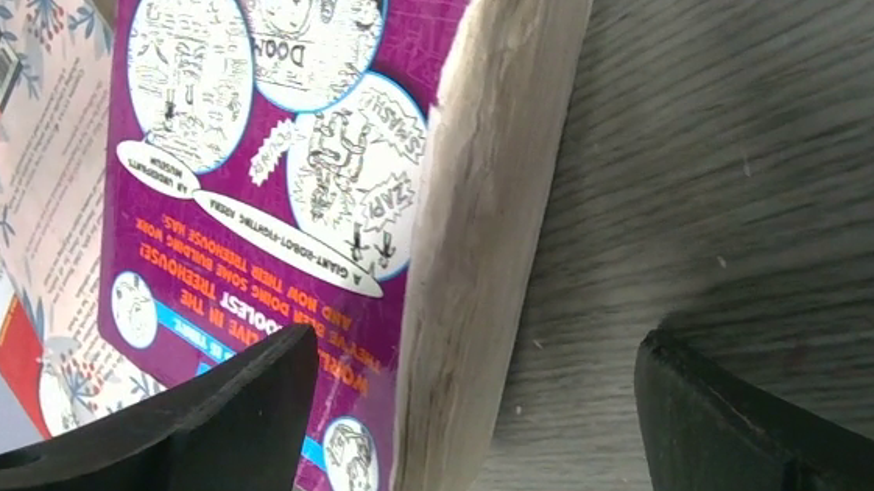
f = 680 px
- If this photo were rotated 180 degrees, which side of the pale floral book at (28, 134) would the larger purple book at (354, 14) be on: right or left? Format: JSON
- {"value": "left"}
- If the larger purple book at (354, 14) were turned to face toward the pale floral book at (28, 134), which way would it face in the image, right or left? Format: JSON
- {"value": "left"}
